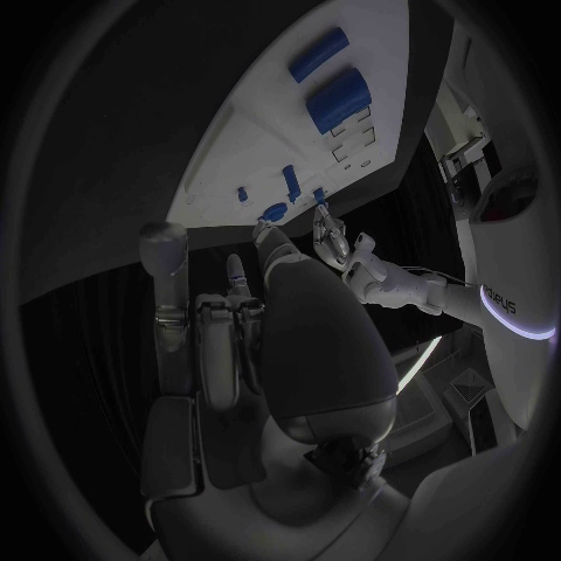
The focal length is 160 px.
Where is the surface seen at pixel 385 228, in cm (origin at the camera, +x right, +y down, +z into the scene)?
(85.6, -32.3, 104.1)

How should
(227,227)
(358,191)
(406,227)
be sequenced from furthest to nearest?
(406,227) > (358,191) > (227,227)

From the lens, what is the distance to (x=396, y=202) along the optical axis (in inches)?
39.79

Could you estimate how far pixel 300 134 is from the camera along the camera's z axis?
0.170 metres

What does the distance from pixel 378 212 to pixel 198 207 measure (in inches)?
50.38

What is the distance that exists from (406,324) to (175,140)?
156.6 centimetres

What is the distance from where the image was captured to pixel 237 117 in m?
0.110

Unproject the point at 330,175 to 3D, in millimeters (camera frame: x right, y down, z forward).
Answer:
(113, -175, 293)

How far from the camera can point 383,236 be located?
1.036m

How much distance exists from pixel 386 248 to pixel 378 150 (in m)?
1.031

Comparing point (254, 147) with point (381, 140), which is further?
point (381, 140)

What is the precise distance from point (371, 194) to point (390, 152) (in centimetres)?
32.5

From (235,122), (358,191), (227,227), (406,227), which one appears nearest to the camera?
(235,122)

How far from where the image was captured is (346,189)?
0.422 m

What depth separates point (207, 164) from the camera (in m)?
0.146

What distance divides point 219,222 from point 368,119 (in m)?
0.310

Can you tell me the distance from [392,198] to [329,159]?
122.4 centimetres

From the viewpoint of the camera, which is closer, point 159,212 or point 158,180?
point 158,180

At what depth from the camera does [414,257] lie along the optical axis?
1023 millimetres

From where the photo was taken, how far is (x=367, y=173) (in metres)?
0.327

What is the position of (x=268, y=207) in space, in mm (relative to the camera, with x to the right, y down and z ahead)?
(-19, -137, 357)

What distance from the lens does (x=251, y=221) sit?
0.396 m
